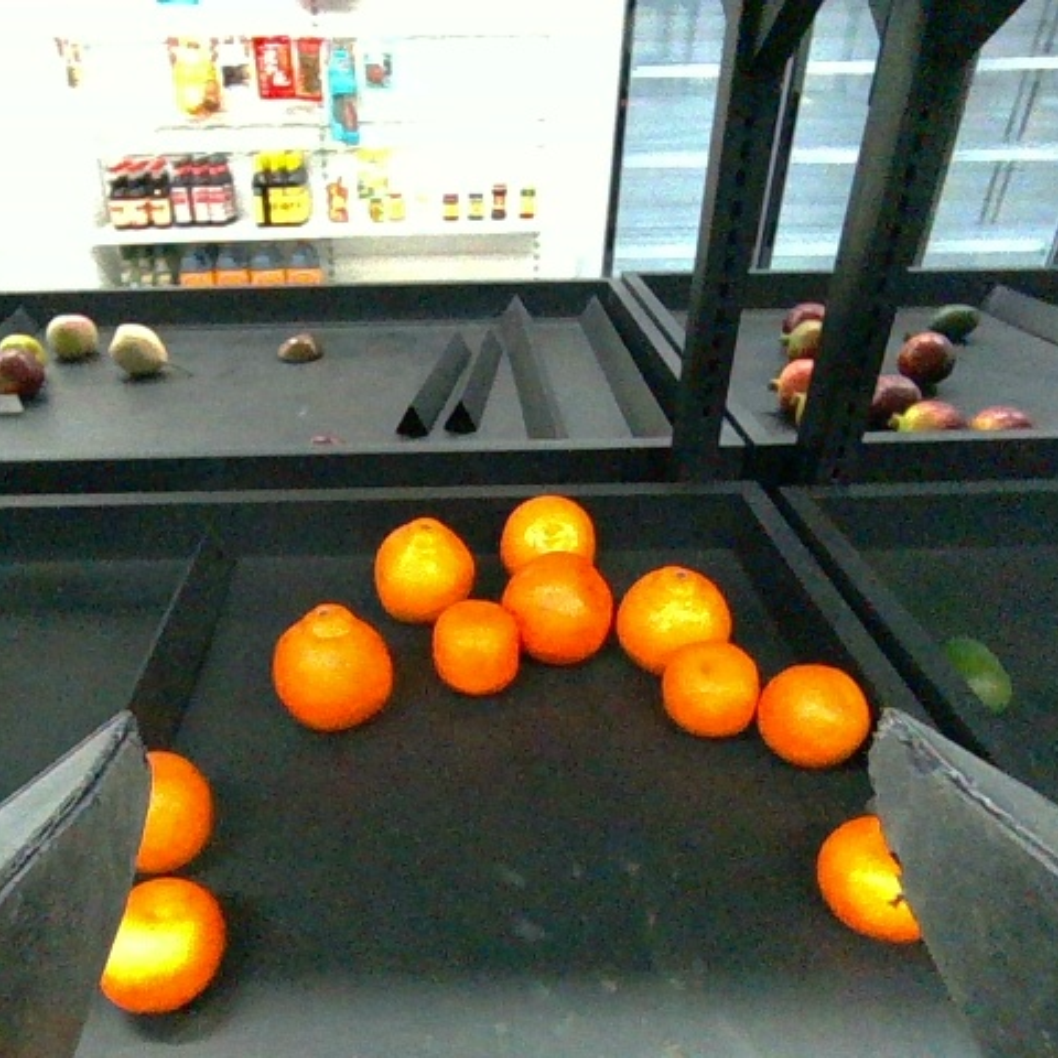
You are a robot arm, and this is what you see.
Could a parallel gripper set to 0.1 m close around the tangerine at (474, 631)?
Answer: yep
